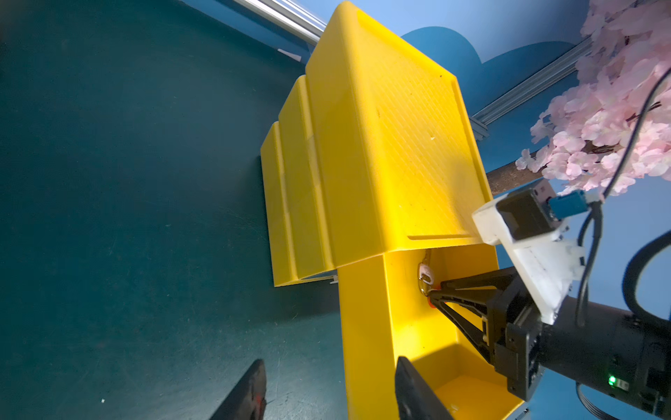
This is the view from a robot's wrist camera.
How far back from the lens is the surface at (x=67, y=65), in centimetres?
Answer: ~25.9 cm.
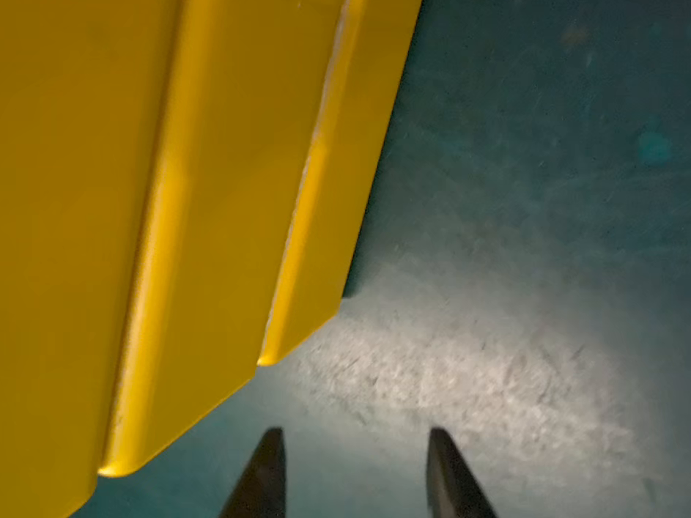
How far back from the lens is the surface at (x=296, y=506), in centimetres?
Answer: ~33.0 cm.
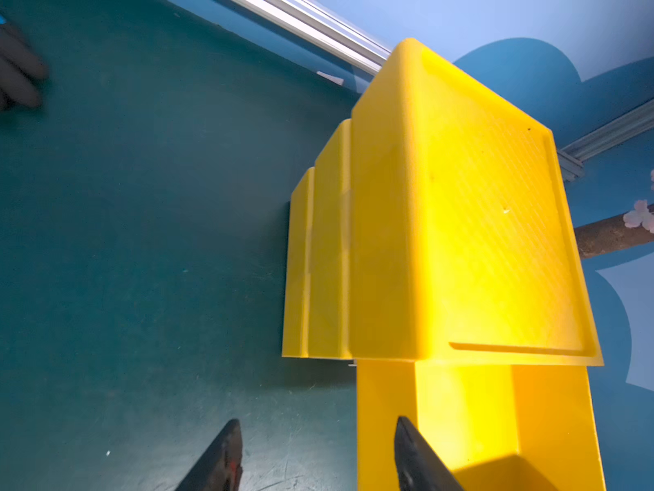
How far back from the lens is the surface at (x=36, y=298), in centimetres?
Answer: ~23.0 cm.
